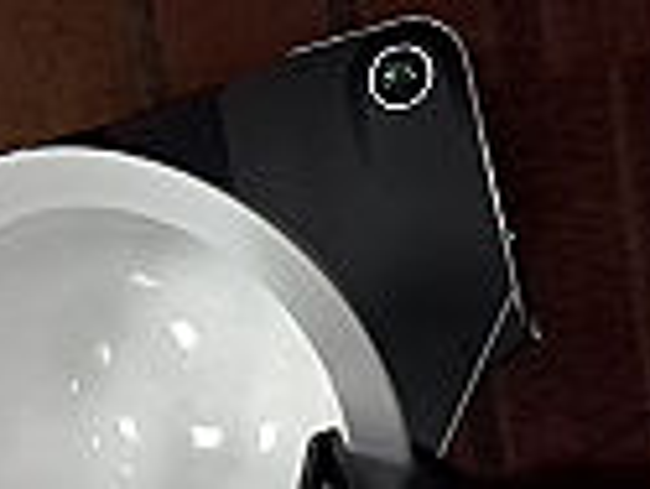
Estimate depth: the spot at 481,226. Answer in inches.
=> Depth: 16.5 in.
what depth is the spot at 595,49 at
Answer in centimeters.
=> It's about 58.9 cm away.
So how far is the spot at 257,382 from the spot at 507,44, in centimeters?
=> I'd say 59.1 cm.
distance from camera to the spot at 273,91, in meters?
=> It's 0.451 m away.
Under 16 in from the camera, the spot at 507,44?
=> No.
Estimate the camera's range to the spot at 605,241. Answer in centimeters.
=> About 60.5 cm from the camera.
